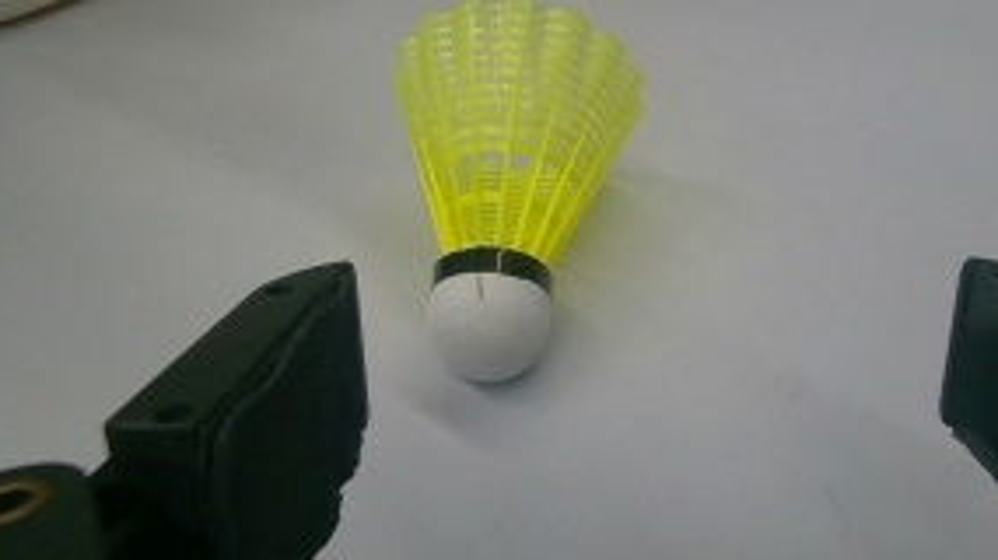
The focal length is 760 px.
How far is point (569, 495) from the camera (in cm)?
14.9
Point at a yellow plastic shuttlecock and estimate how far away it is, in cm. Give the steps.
Pixel: (516, 82)
Opposite edges: (518, 1), (518, 372)
Apparent size = 372 - 1 = 371 px
True size ≈ 8.4 cm
Distance = focal length · true size / apparent size = 760 · 8.4 / 371 = 17.2 cm
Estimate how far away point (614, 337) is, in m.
0.178
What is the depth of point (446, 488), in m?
0.152
